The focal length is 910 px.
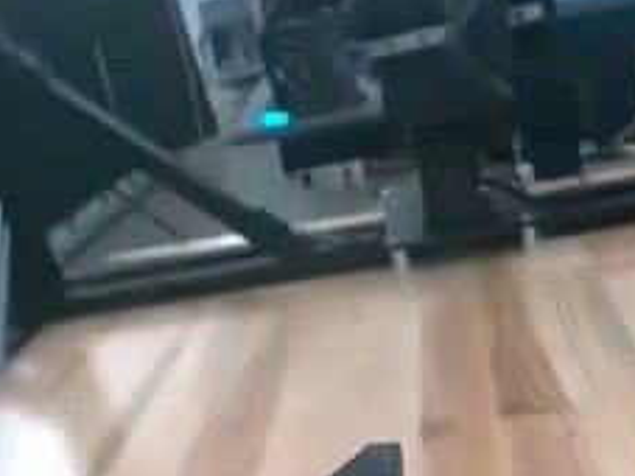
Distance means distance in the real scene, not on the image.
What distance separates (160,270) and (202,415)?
280 millimetres

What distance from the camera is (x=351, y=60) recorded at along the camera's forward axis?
570 millimetres

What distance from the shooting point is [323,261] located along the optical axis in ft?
2.518

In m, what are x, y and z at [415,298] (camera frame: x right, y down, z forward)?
(0.075, 0.046, 0.677)

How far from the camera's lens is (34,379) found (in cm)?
69.0

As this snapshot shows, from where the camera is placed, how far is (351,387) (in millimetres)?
554

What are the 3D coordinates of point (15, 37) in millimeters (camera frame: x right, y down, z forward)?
(-229, -152, 757)

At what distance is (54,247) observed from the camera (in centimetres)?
80.7

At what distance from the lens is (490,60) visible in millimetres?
547

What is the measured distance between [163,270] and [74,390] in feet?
0.639

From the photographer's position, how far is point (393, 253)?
29.34 inches

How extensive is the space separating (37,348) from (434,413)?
379mm

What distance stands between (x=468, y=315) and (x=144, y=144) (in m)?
0.307

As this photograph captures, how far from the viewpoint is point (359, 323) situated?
652 mm

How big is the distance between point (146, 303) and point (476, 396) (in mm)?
371

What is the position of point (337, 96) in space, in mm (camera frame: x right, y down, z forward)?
(14, -86, 576)

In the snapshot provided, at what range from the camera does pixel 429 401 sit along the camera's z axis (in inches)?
20.24
